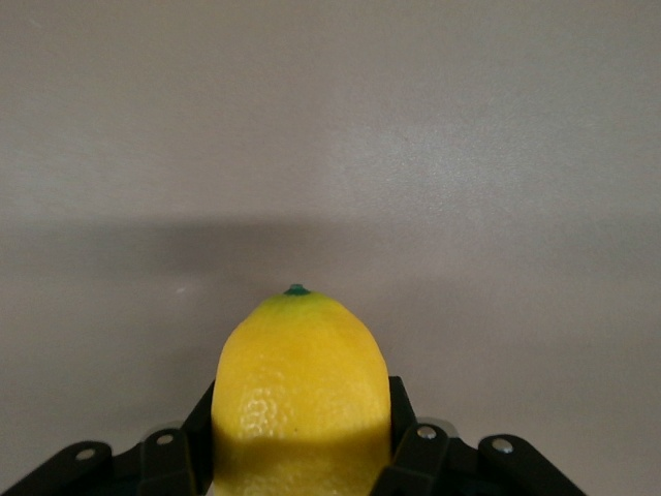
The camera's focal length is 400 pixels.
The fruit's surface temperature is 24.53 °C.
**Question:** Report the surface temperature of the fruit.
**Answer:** 24.53 °C

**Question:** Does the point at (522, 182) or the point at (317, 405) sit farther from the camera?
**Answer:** The point at (522, 182)

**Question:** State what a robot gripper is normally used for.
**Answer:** It is used to grasp and hold objects.

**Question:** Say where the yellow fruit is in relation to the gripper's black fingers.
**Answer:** Between the two fingers

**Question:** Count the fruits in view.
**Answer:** One

